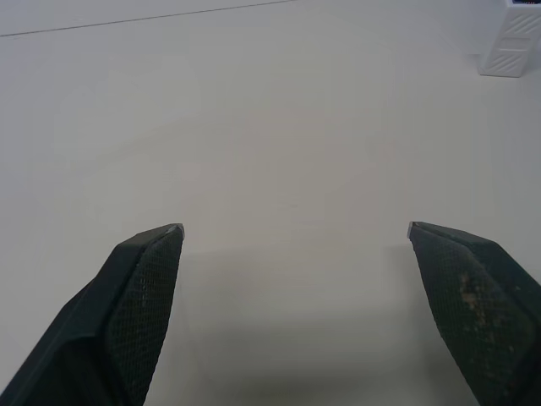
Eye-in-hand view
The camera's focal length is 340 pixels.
**distance camera point <147, 384>
Give it in inches.**
Approximately 2.8 in.

**distance camera point <502, 32>
Give it in inches.**
Approximately 6.8 in.

**distance camera point <479, 384>
Give it in inches.**
Approximately 2.6 in.

**distance camera point <474, 368>
Give it in inches.**
Approximately 2.7 in.

**distance camera point <127, 291>
Give it in inches.**
Approximately 2.5 in.

**distance camera point <145, 351>
Give it in inches.**
Approximately 2.8 in.

**Between point <458, 285> and point <474, 368>, how far is it in inches?**
0.7 in or so.

